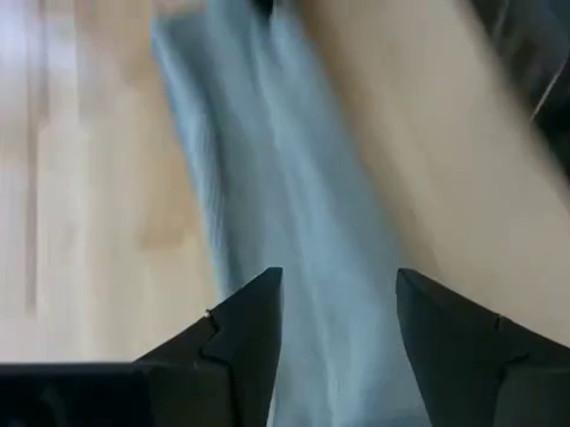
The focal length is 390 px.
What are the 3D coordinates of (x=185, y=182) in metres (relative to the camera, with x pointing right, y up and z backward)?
(-0.065, 0.021, -0.260)

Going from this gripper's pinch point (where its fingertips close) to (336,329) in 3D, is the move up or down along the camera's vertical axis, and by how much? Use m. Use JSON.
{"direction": "down", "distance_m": 0.037}

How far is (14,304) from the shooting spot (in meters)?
0.291

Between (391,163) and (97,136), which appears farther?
(97,136)

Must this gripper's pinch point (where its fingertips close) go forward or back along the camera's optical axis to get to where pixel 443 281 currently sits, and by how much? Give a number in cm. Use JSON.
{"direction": "forward", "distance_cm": 7.3}

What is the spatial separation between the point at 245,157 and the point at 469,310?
0.179 metres

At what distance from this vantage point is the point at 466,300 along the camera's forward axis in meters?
0.081

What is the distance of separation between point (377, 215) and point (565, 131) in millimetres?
94

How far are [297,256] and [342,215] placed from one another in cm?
3.3

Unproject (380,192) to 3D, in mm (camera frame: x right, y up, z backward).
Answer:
(52, 11, -206)

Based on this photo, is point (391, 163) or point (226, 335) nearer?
point (226, 335)

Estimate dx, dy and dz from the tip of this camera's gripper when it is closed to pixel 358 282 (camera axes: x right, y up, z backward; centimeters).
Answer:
(2.0, -1.4, -7.8)

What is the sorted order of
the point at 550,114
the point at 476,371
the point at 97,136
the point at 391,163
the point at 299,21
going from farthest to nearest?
the point at 97,136 → the point at 299,21 → the point at 391,163 → the point at 550,114 → the point at 476,371

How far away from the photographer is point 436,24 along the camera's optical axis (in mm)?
220

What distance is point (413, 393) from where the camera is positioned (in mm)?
167

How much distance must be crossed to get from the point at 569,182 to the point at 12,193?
1.260ft

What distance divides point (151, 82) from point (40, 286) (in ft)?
0.559

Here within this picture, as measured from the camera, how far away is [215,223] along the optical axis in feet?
0.738

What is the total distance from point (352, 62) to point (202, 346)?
213mm

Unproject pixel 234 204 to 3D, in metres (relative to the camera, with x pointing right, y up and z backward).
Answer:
(-0.029, 0.005, -0.228)

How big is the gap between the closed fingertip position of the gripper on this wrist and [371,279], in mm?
82

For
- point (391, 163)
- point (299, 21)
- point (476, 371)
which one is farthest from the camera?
point (299, 21)

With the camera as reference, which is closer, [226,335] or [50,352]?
[226,335]

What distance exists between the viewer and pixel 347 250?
0.193 metres

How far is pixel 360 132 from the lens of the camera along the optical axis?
0.722 ft

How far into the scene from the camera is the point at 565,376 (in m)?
0.044

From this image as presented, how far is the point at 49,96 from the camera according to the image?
1.097 feet
